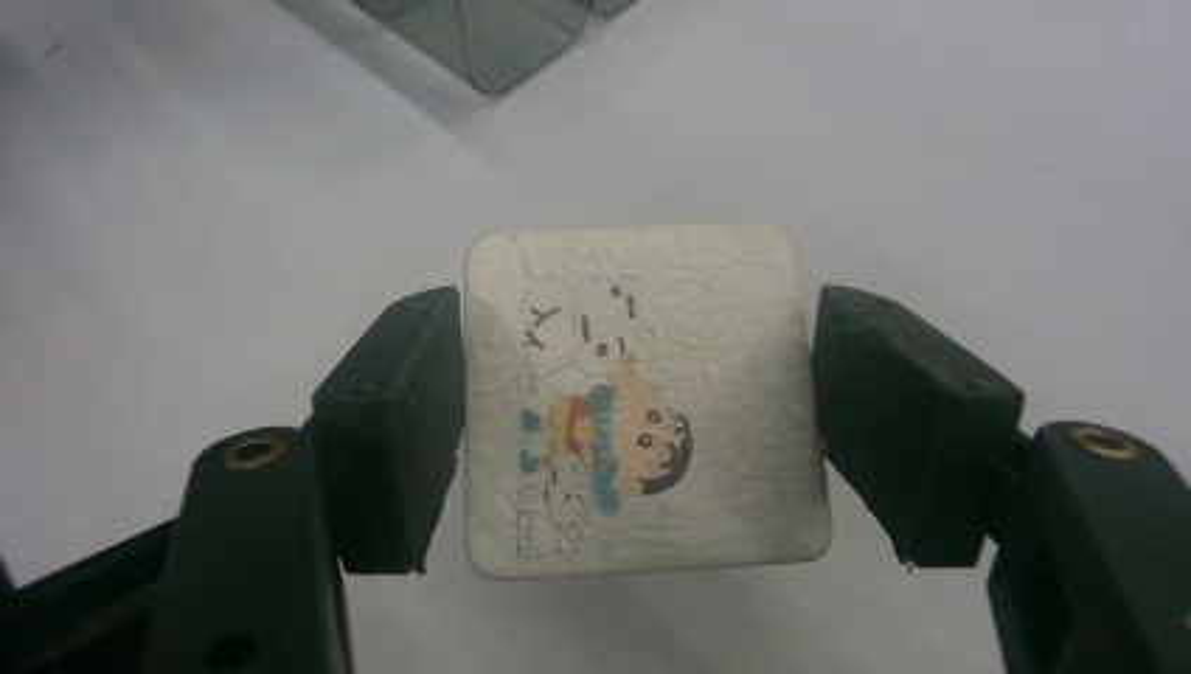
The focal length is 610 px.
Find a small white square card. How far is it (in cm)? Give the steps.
Position in the image: (641, 459)
Edge pixels: (467, 407), (810, 391)
Size in pixels = √((810 − 467)² + (407 − 391)²) = 343 px
Actual size ≈ 5.0 cm
Distance = focal length × actual size / size in pixels = 610 × 5.0 / 343 = 8.9 cm
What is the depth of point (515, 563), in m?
0.083
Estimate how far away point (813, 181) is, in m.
0.207
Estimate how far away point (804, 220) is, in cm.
19.9
